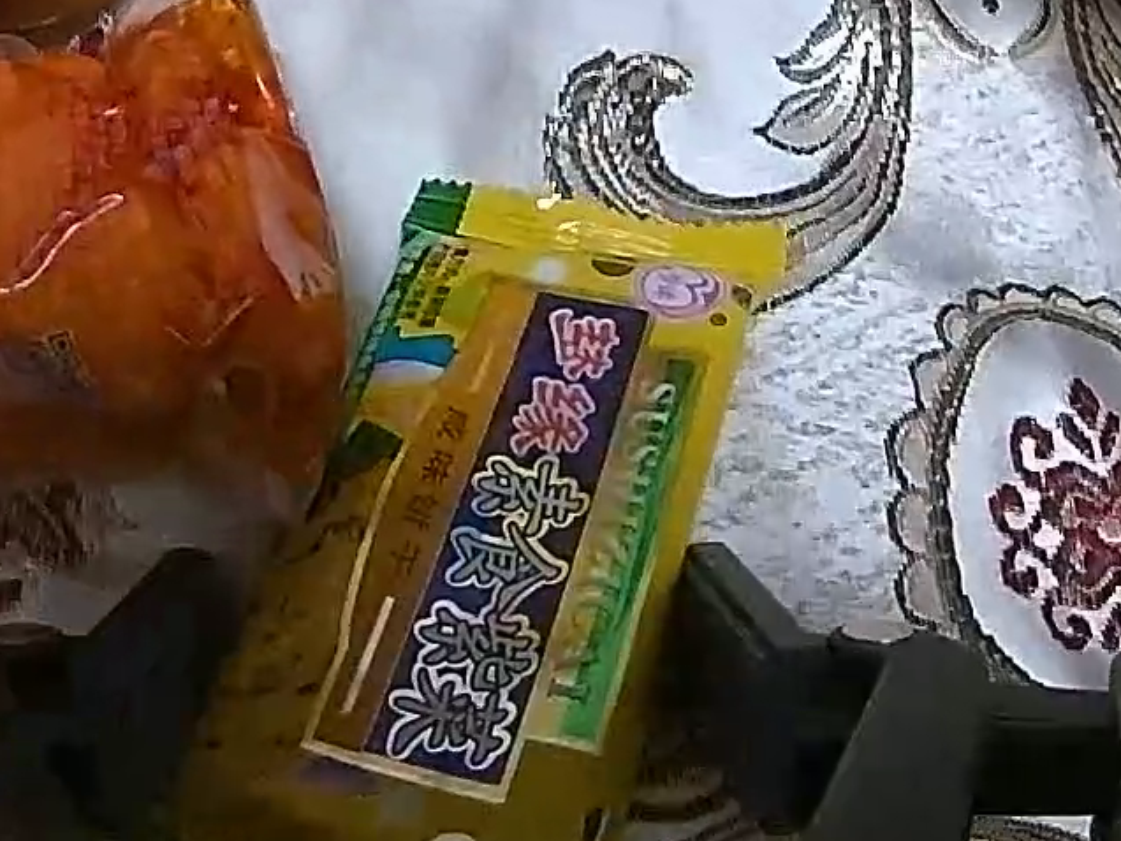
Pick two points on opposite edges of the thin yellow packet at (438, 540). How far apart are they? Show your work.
Physical size ≈ 4.4 cm
Edges: (313, 505), (663, 605)
Size in pixels = sqrt((663 - 313)^2 + (605 - 505)^2) = 364 px
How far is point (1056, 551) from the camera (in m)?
0.164
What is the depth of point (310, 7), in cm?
21.6
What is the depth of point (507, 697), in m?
0.142
